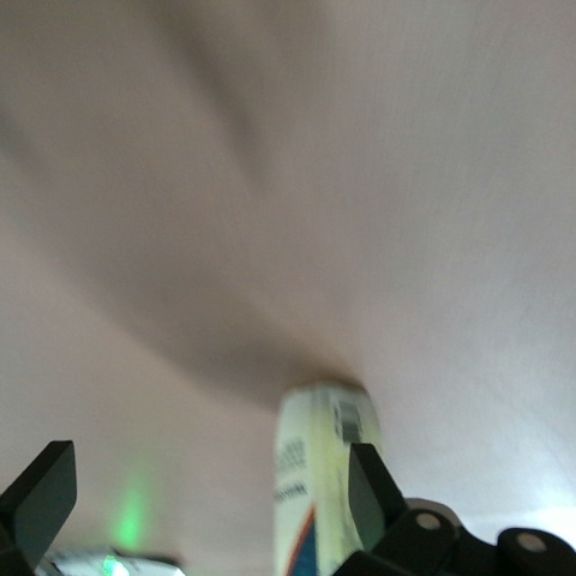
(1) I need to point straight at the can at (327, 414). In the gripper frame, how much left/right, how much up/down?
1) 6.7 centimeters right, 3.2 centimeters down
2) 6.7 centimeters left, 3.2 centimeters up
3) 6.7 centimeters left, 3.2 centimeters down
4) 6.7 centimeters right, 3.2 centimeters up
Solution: 1
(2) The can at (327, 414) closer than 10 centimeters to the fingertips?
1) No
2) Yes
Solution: 1
